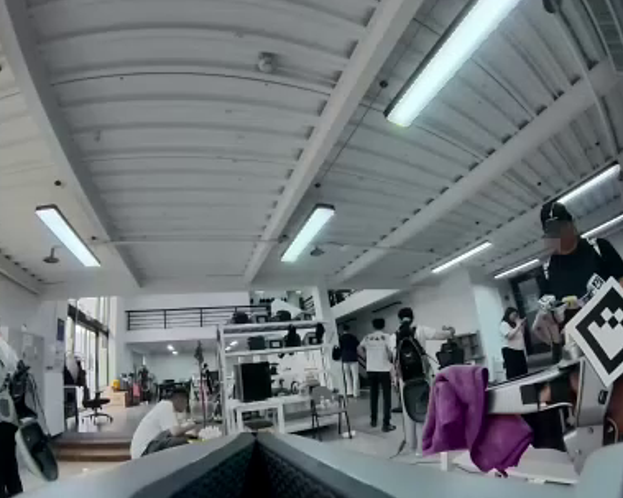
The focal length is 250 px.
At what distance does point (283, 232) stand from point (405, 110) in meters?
2.278

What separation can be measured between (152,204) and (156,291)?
2088 mm

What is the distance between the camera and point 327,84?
5.752 ft

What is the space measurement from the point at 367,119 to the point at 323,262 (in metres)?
2.926

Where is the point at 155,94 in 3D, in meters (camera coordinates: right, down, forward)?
(-0.968, -1.114, 1.423)

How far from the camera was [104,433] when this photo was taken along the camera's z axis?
234.5cm

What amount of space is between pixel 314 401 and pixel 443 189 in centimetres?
336.3

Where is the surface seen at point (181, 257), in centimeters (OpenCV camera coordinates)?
(-194.7, 6.2, 347.6)

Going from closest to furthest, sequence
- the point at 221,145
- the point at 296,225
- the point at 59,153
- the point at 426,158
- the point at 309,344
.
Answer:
the point at 59,153, the point at 221,145, the point at 426,158, the point at 296,225, the point at 309,344

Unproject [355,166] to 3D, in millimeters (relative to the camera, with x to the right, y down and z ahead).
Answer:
(456, -832, 2618)

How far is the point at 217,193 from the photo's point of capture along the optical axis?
249.8 cm

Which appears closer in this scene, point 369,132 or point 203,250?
point 369,132

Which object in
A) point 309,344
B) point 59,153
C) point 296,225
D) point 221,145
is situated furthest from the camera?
point 309,344

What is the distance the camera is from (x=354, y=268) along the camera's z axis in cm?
487.8

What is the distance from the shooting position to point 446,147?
252.2 cm

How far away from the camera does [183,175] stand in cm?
213.9

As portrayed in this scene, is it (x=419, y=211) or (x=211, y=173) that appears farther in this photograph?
(x=419, y=211)

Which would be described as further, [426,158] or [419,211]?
[419,211]

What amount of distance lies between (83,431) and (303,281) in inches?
193.49

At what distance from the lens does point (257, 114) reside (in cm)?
183.7

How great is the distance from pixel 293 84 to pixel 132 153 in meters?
1.357

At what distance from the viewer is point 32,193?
151.8cm

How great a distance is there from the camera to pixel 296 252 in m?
3.221
